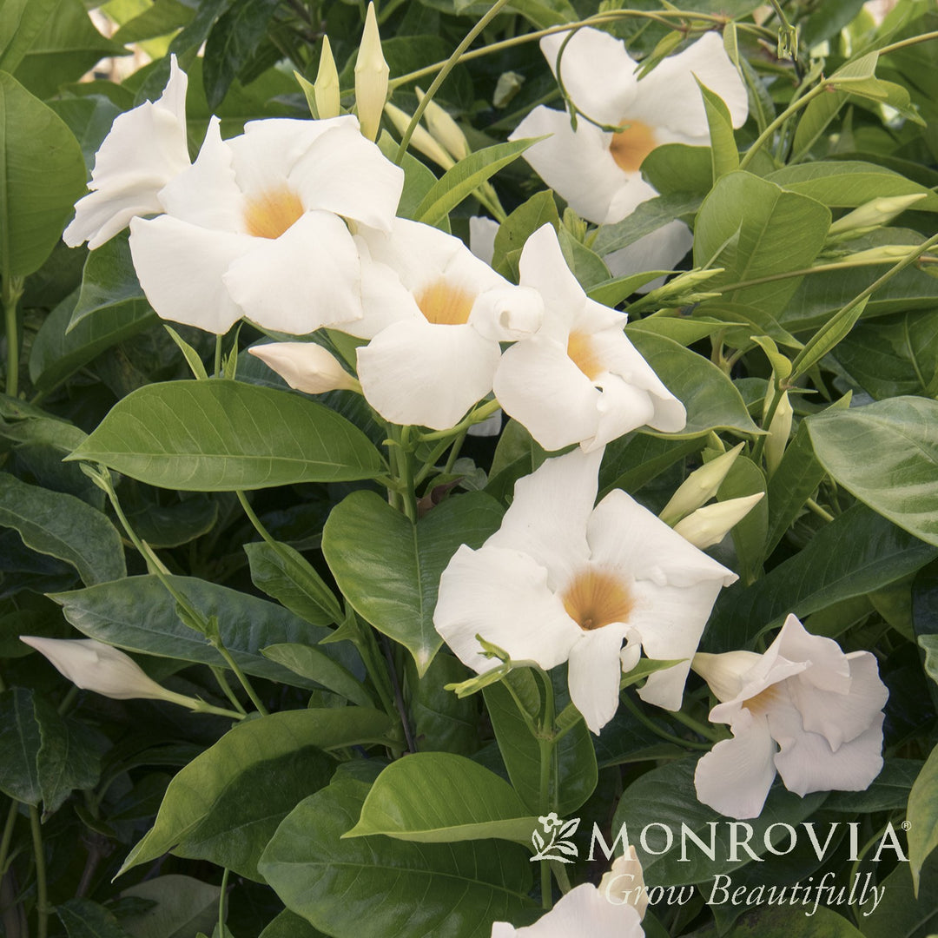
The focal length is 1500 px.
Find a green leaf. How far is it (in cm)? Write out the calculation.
Location: (226, 438)
Edges: (94, 432), (375, 449)
Apparent span = √((375 - 94)² + (449 - 432)²) = 282 px
Real span ≈ 8.1 cm
Depth = focal length · real span / apparent span = 1500 · 8.1 / 282 = 43.1 cm
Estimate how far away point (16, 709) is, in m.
0.56
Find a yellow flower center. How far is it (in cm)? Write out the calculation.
Location: (597, 599)
Edges: (560, 597), (634, 603)
Apparent span = √((634 - 560)² + (603 - 597)²) = 74 px
Real span ≈ 2.1 cm
Depth = focal length · real span / apparent span = 1500 · 2.1 / 74 = 42.6 cm
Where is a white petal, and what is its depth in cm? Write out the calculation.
Location: (501, 608)
Edges: (441, 577), (572, 644)
Apparent span = √((572 - 441)² + (644 - 577)²) = 147 px
Real span ≈ 3.8 cm
Depth = focal length · real span / apparent span = 1500 · 3.8 / 147 = 38.8 cm
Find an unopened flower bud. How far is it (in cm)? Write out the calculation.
Location: (101, 669)
Edges: (20, 637), (187, 701)
Apparent span = √((187 - 20)² + (701 - 637)²) = 179 px
Real span ≈ 5.9 cm
Depth = focal length · real span / apparent span = 1500 · 5.9 / 179 = 49.4 cm
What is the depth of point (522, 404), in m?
0.39
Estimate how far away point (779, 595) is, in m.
0.46
